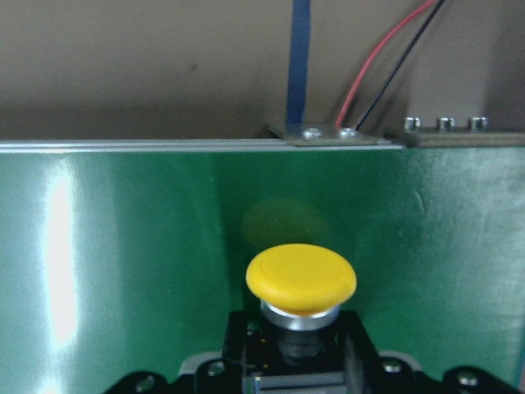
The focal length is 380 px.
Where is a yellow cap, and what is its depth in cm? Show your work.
Pixel: (301, 278)
Endpoints: (246, 279), (356, 279)
Span in pixels = 356 - 246 = 110 px
True span: about 4.1 cm
Distance from the camera = focal length * true span / span in pixels = 380 * 4.1 / 110 = 14.2 cm
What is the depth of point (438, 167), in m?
0.15
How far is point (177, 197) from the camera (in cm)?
14.7
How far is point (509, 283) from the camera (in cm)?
17.6
